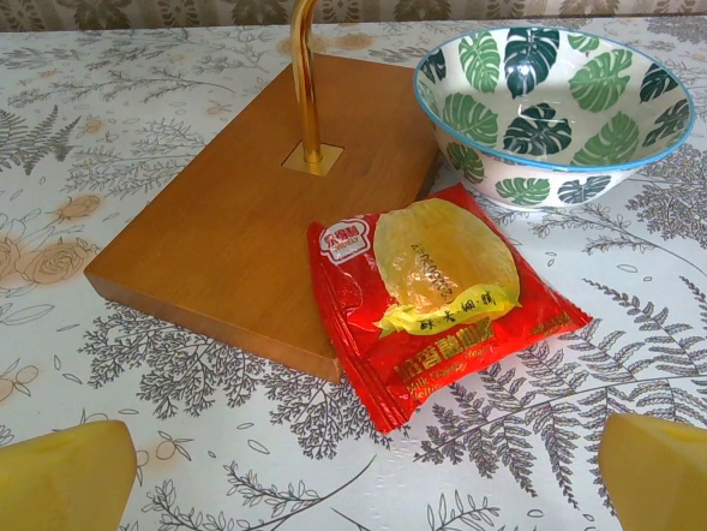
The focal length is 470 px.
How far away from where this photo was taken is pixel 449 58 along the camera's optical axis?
24.1 centimetres

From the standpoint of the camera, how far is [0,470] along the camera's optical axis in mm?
73

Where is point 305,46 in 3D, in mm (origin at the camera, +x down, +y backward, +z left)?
(-93, -198, 20)

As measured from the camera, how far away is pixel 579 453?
6.25 inches

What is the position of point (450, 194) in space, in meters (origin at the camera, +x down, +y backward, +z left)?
(-0.032, -0.212, -0.044)

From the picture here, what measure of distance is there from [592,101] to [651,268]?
9.5cm

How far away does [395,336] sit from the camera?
0.161 meters

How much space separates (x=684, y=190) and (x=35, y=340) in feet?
1.052

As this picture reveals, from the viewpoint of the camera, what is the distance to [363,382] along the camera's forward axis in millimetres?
151

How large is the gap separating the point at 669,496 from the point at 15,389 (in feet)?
0.706

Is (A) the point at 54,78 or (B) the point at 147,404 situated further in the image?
(A) the point at 54,78

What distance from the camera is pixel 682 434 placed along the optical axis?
78 millimetres

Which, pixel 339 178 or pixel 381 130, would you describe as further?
pixel 381 130

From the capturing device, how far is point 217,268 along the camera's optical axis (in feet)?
0.649

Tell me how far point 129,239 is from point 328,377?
111 mm

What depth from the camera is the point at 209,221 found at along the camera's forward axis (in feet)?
0.711

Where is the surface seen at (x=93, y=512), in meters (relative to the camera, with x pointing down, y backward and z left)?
(0.043, -0.082, 0.046)

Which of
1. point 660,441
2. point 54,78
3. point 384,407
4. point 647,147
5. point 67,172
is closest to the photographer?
point 660,441

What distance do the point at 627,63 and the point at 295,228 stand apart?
184 mm

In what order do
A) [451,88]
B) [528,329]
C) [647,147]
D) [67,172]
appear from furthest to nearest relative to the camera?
[67,172] > [451,88] > [647,147] > [528,329]

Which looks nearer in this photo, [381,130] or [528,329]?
[528,329]

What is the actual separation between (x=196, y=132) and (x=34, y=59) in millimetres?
190

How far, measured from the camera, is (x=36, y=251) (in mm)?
233
